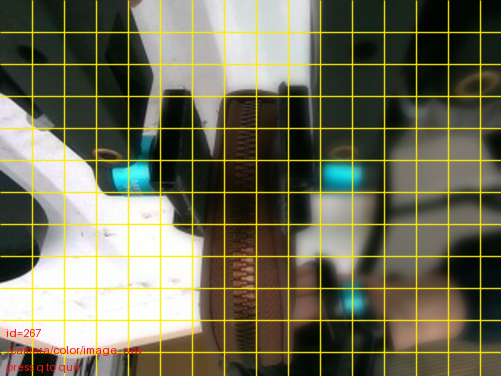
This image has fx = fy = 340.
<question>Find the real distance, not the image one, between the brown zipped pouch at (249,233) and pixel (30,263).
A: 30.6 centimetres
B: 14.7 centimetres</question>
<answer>A: 30.6 centimetres</answer>
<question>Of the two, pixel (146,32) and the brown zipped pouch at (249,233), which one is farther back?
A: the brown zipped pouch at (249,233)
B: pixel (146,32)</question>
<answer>B: pixel (146,32)</answer>
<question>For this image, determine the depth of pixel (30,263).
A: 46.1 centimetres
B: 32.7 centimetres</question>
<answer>B: 32.7 centimetres</answer>
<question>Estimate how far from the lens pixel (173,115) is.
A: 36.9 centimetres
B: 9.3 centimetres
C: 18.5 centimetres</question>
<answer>B: 9.3 centimetres</answer>
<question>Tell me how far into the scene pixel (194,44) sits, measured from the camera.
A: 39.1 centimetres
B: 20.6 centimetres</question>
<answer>B: 20.6 centimetres</answer>
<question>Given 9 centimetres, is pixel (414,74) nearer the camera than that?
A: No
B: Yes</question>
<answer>B: Yes</answer>
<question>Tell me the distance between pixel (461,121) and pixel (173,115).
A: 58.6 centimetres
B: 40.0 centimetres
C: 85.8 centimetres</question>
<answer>B: 40.0 centimetres</answer>
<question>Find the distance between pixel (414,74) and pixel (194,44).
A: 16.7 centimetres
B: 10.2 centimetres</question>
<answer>A: 16.7 centimetres</answer>
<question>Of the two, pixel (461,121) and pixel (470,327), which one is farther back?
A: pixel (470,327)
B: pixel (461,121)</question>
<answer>B: pixel (461,121)</answer>
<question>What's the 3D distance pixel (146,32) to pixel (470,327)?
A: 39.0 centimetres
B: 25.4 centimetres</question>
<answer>A: 39.0 centimetres</answer>
